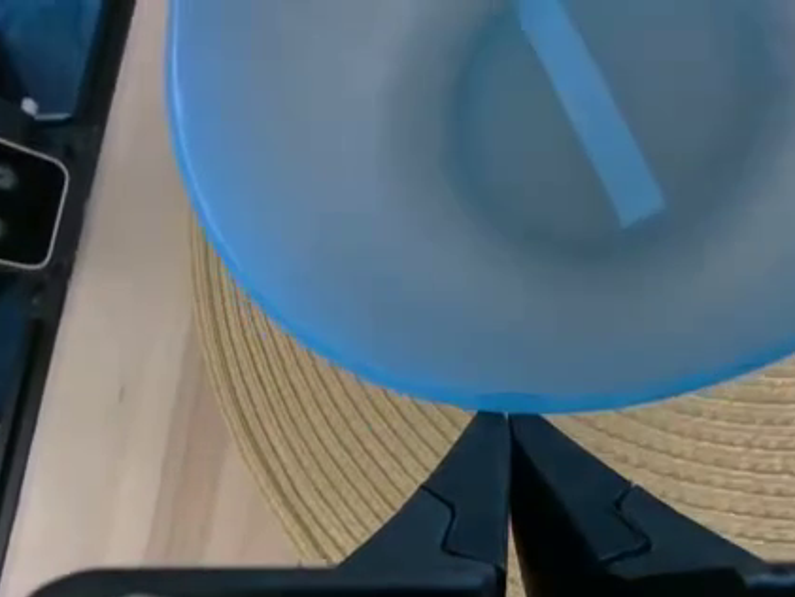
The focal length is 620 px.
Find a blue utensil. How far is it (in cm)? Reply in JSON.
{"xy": [586, 104], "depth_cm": 16.6}
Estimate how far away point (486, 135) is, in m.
0.175
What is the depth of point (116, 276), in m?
0.231
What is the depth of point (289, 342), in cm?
19.6
